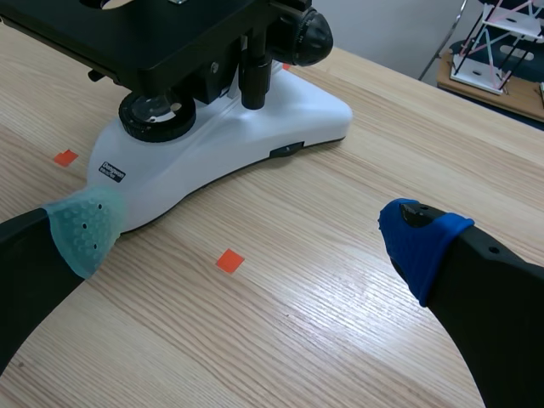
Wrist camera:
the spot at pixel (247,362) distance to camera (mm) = 261
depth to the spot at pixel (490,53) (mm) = 994
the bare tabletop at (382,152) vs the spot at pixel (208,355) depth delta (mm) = 145
